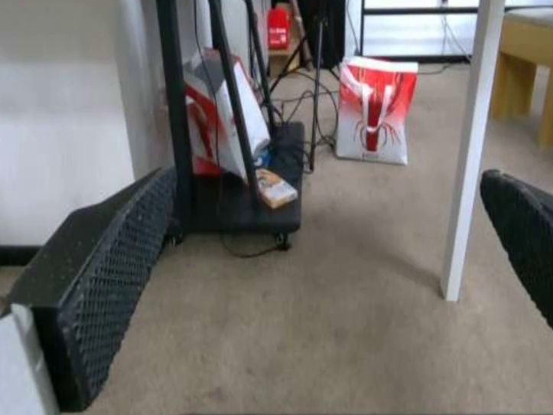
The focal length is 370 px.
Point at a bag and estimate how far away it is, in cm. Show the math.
Pixel: (376, 88)
Edge pixels: (340, 105), (407, 113)
Size in pixels = √((407 - 340)² + (113 - 105)²) = 67 px
Actual size ≈ 26.1 cm
Distance from the camera = focal length · actual size / size in pixels = 370 · 26.1 / 67 = 144.1 cm
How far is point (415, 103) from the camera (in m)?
2.13
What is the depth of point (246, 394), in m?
0.73
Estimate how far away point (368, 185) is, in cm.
138.8
